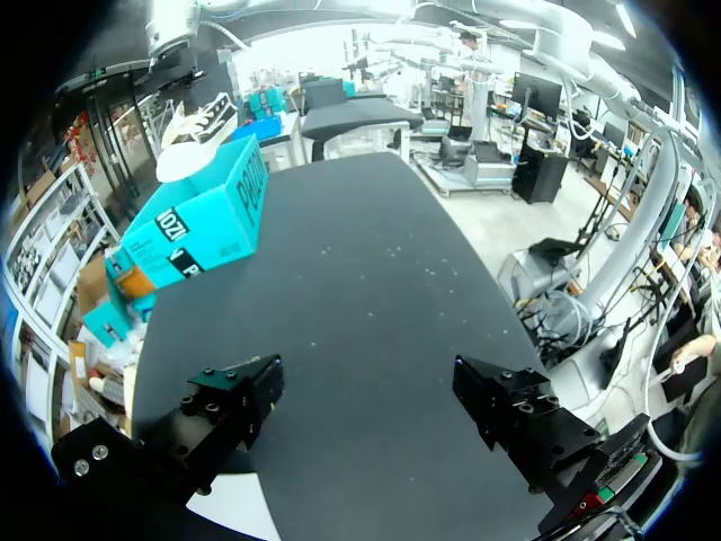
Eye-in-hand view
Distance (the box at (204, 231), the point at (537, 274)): 117.8 cm
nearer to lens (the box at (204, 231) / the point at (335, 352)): the point at (335, 352)
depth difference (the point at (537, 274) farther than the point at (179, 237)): 52.8 cm
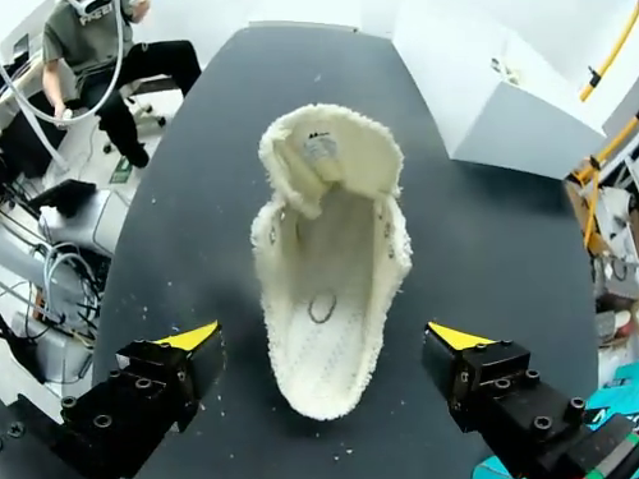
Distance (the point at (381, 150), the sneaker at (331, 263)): 12.2 cm
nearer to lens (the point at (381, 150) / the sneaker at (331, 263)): the point at (381, 150)
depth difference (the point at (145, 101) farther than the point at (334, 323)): 113.2 cm
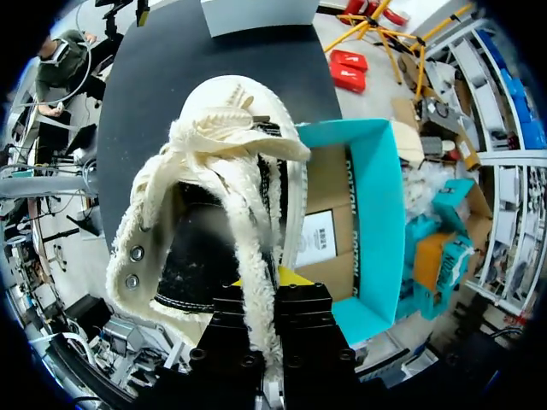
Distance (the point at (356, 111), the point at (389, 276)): 123.6 cm
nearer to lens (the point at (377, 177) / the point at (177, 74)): the point at (377, 177)
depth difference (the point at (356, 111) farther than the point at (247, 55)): 78.1 cm
